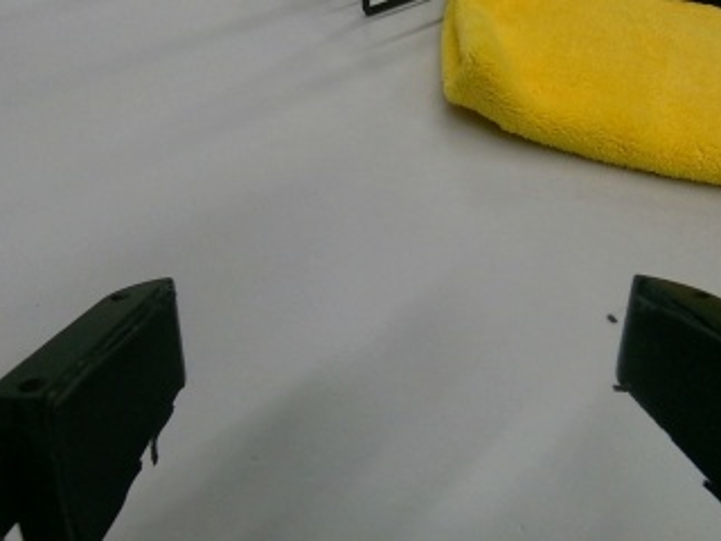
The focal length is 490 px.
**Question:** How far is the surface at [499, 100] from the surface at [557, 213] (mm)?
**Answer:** 54

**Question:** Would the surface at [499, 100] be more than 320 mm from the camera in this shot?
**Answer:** No

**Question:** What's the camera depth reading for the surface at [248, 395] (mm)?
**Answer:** 141

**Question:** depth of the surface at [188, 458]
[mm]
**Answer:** 129

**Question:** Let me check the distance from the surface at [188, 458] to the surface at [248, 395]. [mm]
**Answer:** 23

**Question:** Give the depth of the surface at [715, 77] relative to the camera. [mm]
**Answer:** 237

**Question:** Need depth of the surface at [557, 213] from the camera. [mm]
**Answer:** 196

